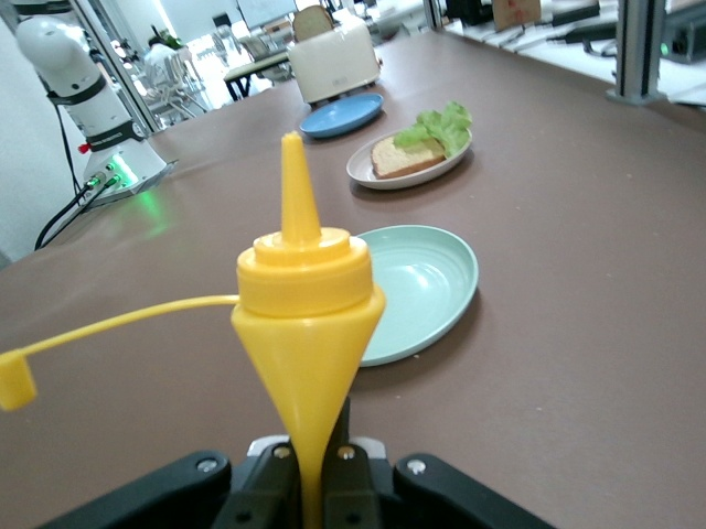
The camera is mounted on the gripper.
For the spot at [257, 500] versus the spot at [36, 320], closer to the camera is the spot at [257, 500].
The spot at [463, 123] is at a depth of 654 mm.
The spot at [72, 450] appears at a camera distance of 402 mm.
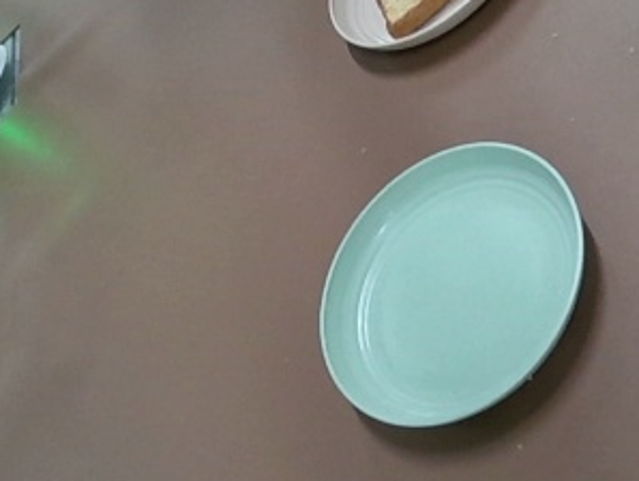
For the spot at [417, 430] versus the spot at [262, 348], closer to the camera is the spot at [417, 430].
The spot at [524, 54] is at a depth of 610 mm.
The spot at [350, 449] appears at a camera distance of 549 mm.
